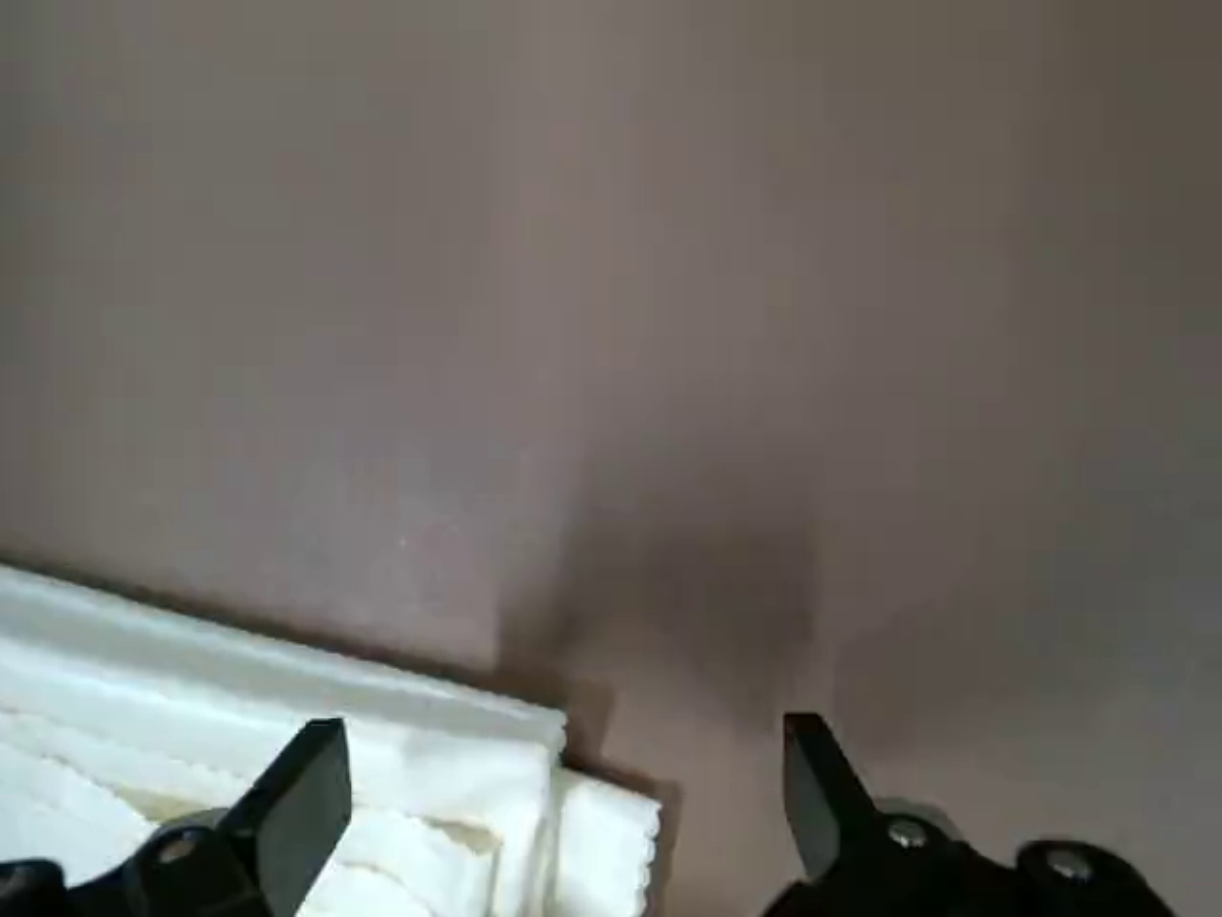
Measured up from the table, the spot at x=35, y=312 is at 0 mm.
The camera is 156 mm above the table.
